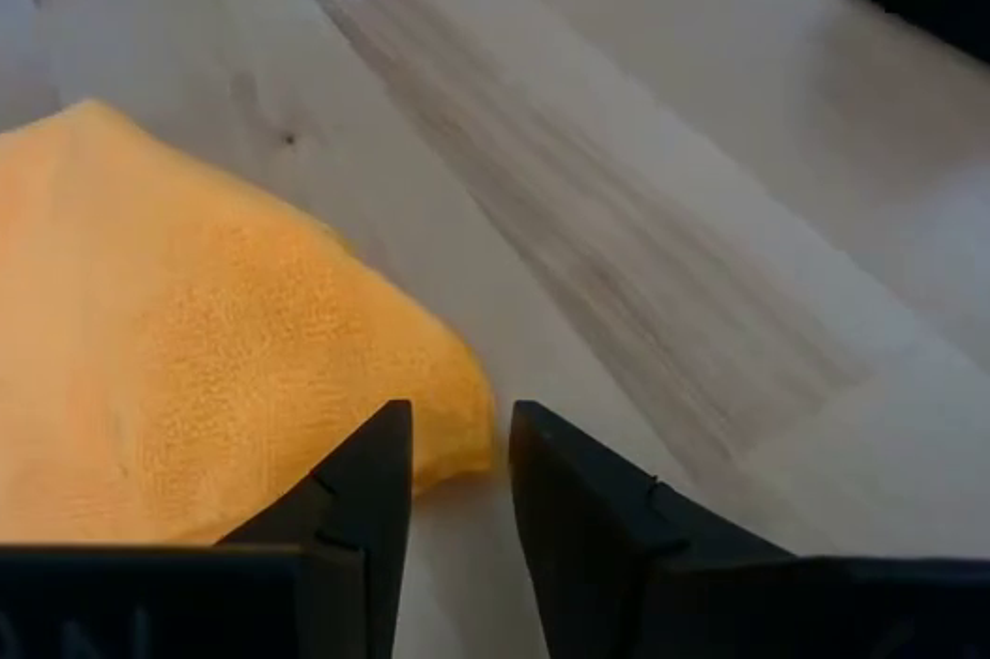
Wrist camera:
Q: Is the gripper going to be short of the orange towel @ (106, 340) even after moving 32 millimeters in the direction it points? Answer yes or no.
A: yes
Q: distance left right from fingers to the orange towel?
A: left 85 millimeters
